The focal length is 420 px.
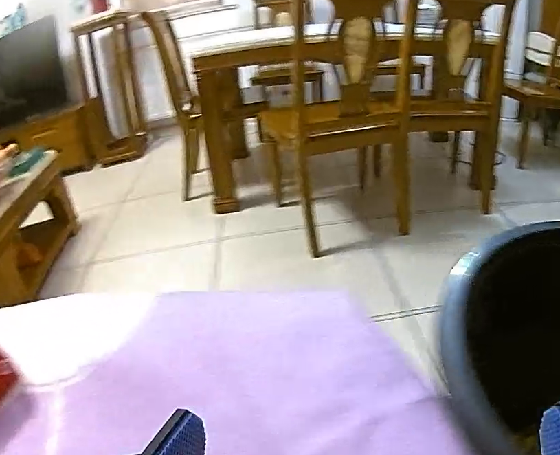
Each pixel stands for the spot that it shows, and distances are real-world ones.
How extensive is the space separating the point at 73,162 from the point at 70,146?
129 millimetres

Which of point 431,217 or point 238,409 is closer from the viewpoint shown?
point 238,409

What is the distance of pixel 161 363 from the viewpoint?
0.240 meters

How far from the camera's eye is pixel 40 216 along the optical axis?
7.130 ft

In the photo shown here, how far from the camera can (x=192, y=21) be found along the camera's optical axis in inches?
122.11

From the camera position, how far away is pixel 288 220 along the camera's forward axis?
189.4cm

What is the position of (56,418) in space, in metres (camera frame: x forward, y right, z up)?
(0.217, -0.144, -0.107)

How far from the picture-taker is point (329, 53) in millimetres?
1347

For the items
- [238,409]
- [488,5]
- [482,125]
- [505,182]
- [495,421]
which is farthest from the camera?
[505,182]

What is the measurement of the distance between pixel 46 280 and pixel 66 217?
0.406 metres

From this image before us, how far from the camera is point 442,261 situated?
4.916ft

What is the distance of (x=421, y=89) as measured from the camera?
1.725m

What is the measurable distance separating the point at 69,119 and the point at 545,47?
135.58 inches

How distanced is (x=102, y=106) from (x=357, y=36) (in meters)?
2.447

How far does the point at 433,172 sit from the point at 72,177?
2554 mm

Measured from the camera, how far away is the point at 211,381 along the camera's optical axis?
8.76 inches

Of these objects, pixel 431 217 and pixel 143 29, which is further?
pixel 143 29

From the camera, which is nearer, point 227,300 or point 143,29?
point 227,300

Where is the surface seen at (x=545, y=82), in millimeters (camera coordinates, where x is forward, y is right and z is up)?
(2323, 1689, 1051)

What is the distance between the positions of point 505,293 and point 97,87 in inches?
131.48

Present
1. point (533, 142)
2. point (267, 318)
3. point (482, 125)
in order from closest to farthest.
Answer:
point (267, 318) < point (482, 125) < point (533, 142)

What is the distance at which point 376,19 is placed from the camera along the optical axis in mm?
1252

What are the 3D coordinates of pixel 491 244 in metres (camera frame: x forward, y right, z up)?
(0.281, 0.152, -0.009)
